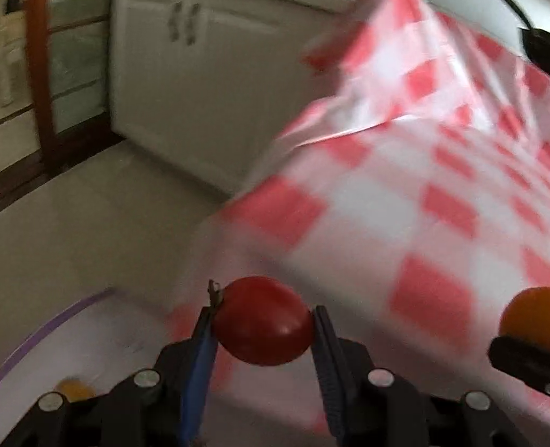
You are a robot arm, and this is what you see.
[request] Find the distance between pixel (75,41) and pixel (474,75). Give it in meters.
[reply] Around 1.335 metres.
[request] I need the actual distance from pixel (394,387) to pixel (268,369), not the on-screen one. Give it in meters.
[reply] Around 0.099 metres.
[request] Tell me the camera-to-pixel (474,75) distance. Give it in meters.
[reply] Around 0.502 metres.
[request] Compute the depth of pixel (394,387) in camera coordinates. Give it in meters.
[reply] Around 0.072 metres.
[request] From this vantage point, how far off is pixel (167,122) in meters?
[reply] Around 1.063 metres.
